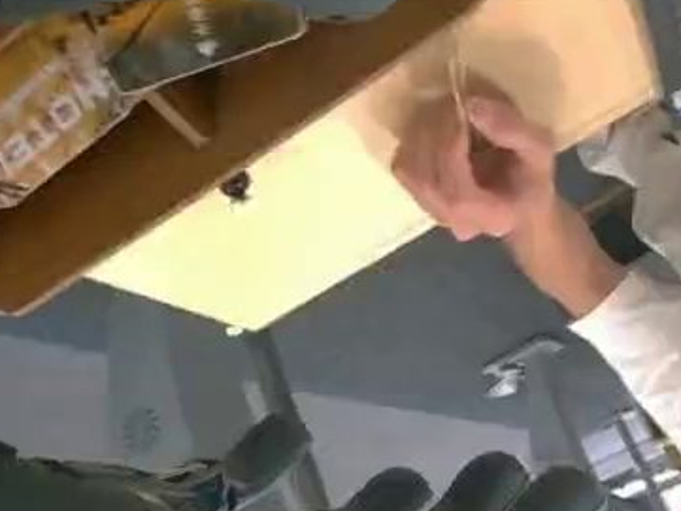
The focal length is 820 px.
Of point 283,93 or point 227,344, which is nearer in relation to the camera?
point 283,93

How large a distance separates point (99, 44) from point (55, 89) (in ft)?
0.079

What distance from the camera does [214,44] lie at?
9.31 inches

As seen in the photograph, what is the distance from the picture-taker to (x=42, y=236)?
0.959ft

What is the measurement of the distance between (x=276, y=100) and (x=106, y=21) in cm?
5.3

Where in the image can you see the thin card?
(453,80)

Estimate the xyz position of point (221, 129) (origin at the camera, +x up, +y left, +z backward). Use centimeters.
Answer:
(4.0, 3.7, -27.0)

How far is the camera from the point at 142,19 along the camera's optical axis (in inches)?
9.36

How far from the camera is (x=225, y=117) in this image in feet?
0.889

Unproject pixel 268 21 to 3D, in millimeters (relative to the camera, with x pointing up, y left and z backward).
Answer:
(64, 19, -235)

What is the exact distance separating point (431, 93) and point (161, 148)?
23.7 centimetres

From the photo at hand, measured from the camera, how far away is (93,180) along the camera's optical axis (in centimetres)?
29.0

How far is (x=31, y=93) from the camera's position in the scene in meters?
0.256

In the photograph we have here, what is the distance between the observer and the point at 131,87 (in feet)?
0.785

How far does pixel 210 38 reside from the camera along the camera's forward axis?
23.6cm

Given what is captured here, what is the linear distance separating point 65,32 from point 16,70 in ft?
0.065
